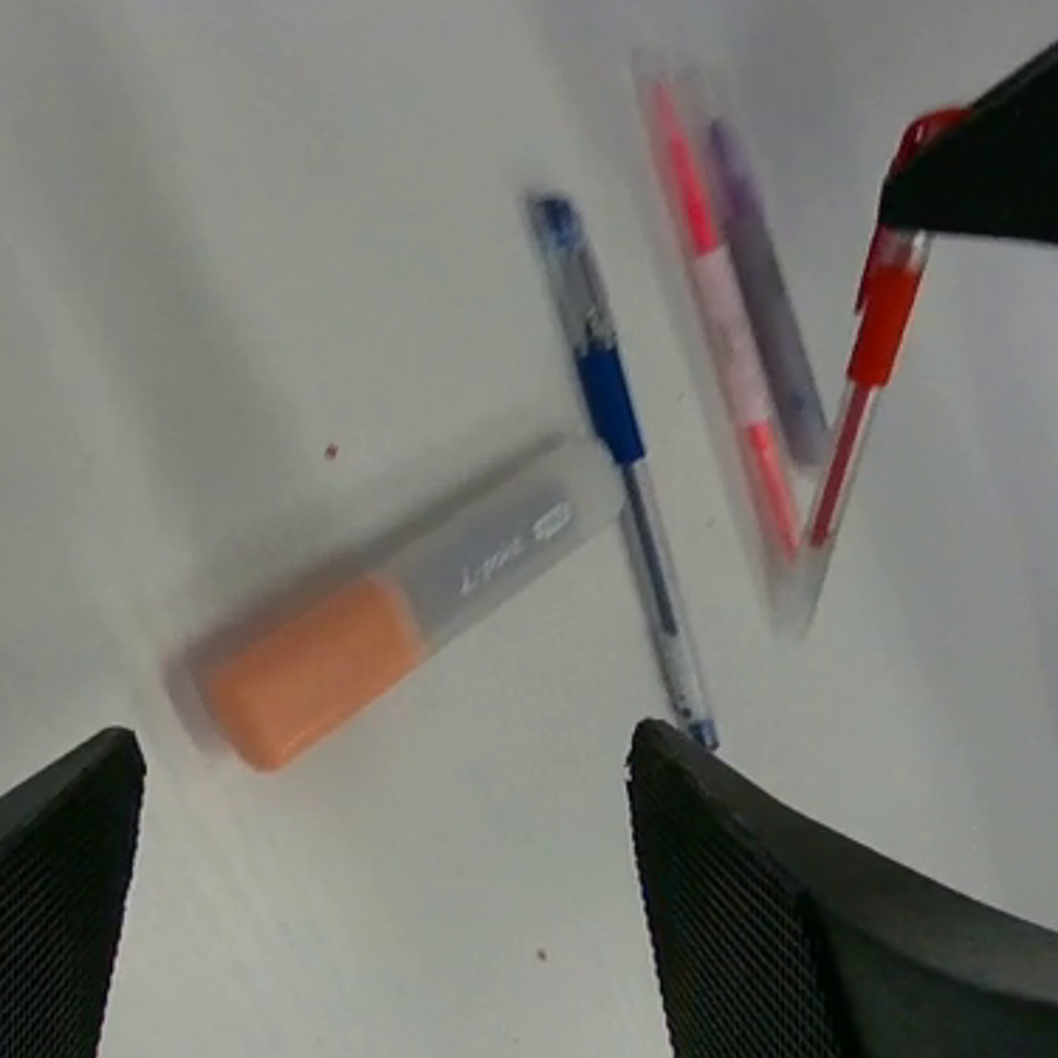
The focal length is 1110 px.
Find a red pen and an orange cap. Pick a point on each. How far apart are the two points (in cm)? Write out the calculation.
Red pen: at (895, 252), depth ≈ 25.7 cm
Orange cap: at (280, 692), depth ≈ 21.6 cm
Offset across the image ≈ 17.1 cm
Depth offset = 25.7 − 21.6 = 4.1 cm
Straight-line distance = √(offset across the image² + depth offset²) = √(17.1² + 4.1²) = 17.6 cm
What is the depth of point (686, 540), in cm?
30.5
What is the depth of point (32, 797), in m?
0.12
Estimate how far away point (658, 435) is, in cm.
29.7
